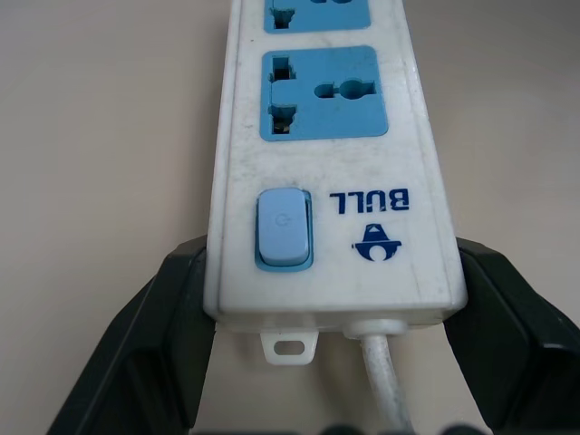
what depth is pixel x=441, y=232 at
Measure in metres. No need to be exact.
0.08m
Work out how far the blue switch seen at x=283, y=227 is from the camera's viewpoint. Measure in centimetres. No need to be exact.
8cm
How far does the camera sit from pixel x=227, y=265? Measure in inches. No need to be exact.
3in
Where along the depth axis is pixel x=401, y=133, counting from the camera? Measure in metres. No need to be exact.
0.09m
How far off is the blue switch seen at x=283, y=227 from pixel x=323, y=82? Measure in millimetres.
46mm
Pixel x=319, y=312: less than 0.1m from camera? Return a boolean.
true
